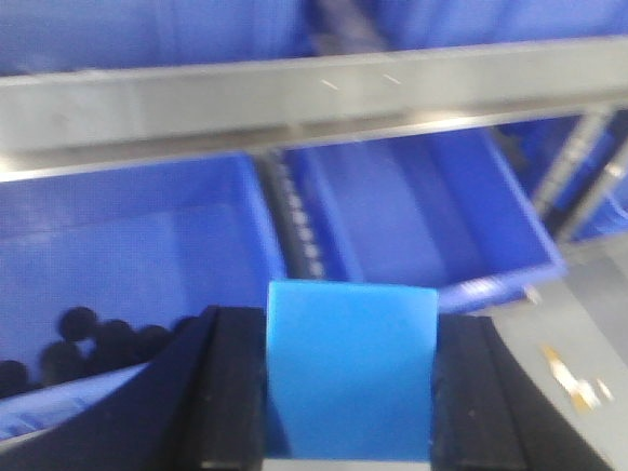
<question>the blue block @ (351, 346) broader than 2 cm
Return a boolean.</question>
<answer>True</answer>
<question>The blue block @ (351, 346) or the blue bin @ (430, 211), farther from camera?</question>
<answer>The blue bin</answer>
